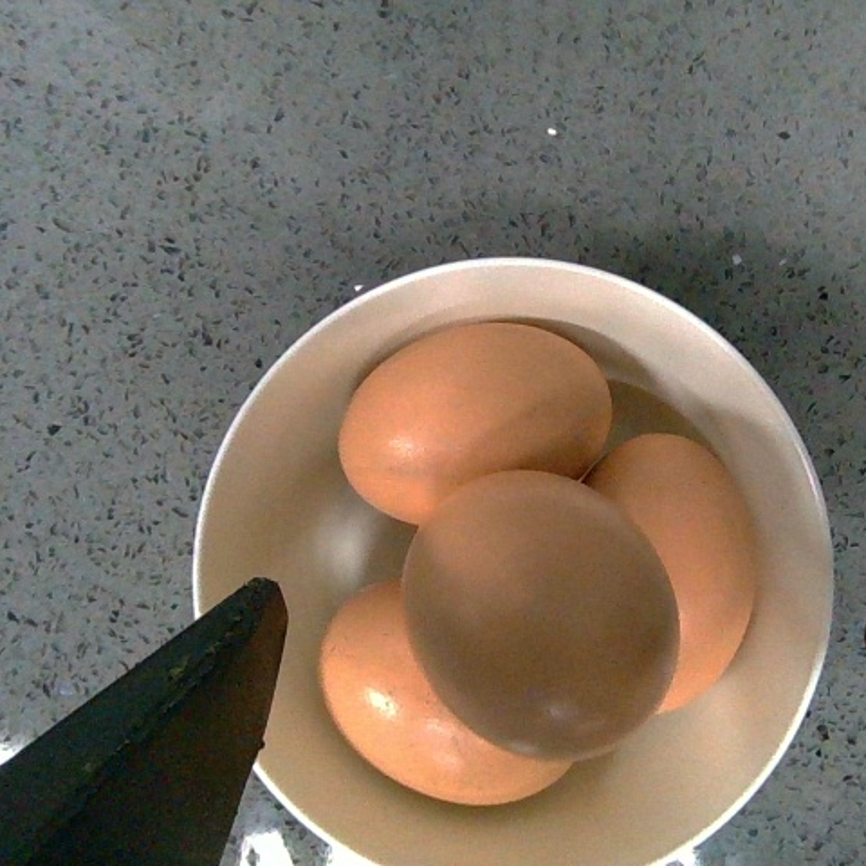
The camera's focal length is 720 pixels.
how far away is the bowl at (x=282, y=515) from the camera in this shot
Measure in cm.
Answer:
Approximately 15.2 centimetres.
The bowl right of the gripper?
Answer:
No.
